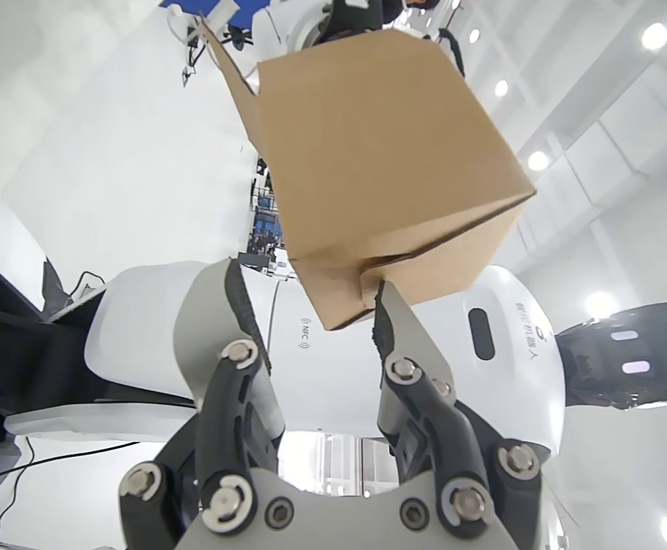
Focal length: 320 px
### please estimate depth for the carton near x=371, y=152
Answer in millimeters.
I'd estimate 114 millimeters.

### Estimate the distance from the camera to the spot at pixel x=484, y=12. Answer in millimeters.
I'd say 5940 millimeters.

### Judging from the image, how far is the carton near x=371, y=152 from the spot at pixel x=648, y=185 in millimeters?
About 5324 millimeters apart.

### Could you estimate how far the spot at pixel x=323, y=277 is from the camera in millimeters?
Around 115 millimeters.

